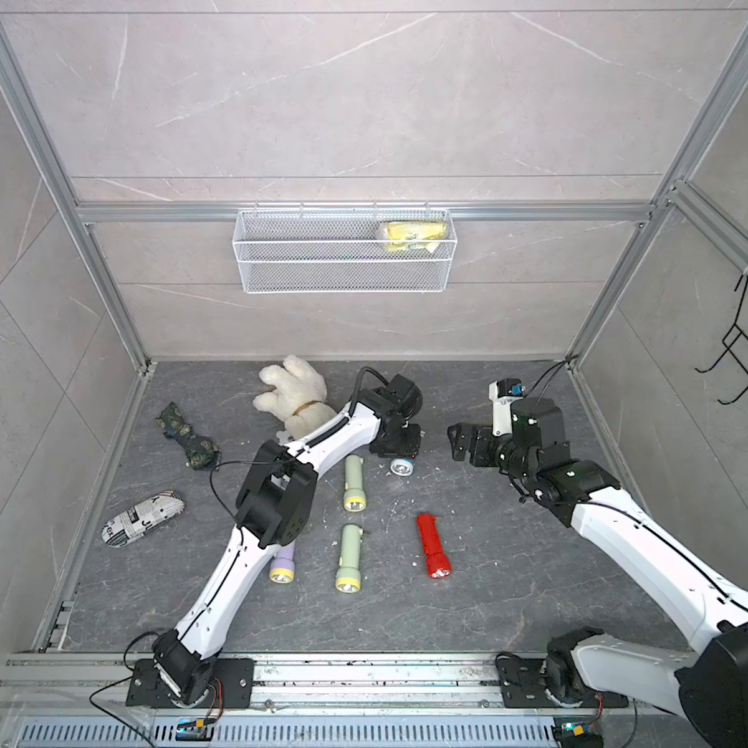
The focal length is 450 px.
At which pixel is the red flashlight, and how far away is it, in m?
(438, 562), 0.850 m
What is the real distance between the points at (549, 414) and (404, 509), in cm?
43.5
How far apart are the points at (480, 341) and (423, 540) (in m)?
0.592
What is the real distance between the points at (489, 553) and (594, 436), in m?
0.429
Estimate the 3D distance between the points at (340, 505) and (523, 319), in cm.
67.8
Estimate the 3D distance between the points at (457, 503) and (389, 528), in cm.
15.9
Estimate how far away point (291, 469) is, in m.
0.650
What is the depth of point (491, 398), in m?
0.757
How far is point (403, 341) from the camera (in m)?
1.236
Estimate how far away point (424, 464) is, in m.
1.028
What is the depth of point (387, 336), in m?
1.212
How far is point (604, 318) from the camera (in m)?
1.134
